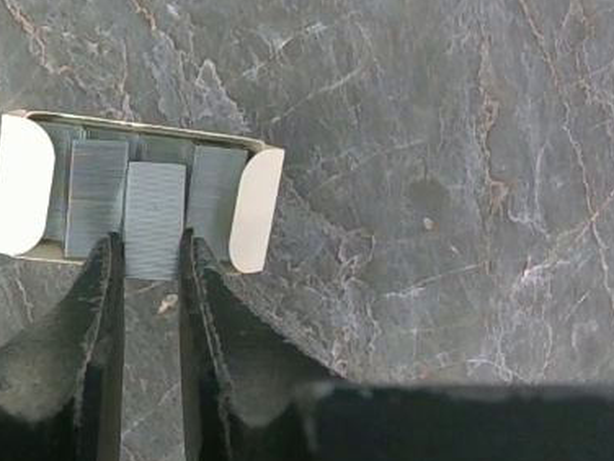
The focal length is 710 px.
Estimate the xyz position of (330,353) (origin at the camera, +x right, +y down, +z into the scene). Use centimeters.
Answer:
(0.5, 3.3, 20.1)

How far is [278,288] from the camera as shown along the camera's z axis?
18.8 centimetres

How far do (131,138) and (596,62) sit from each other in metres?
0.14

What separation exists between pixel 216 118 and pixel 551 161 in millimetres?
100

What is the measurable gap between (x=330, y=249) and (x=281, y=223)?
0.02 m

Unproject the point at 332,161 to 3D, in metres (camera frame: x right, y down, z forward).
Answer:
(0.006, -0.018, 0.184)

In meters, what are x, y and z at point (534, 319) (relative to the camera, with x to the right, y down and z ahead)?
(0.065, 0.026, 0.228)

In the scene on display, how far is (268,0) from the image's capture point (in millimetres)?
165

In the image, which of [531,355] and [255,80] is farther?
[531,355]

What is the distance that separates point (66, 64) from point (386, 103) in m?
0.08

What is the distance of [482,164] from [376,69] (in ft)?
0.14

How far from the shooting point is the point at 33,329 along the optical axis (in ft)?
0.30

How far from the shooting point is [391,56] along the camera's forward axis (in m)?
0.18

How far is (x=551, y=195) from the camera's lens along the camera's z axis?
0.22 metres

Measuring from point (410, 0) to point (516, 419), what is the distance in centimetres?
16.0

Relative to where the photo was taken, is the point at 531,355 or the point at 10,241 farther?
the point at 531,355

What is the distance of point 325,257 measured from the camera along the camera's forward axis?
19.2cm

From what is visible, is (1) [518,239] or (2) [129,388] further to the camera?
(1) [518,239]

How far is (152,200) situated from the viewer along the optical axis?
149mm

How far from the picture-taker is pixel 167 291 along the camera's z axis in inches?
6.89

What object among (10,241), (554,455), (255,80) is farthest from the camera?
(255,80)

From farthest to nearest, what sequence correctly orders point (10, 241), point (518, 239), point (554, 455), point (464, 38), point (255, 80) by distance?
point (518, 239), point (464, 38), point (255, 80), point (10, 241), point (554, 455)

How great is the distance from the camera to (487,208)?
20.9cm
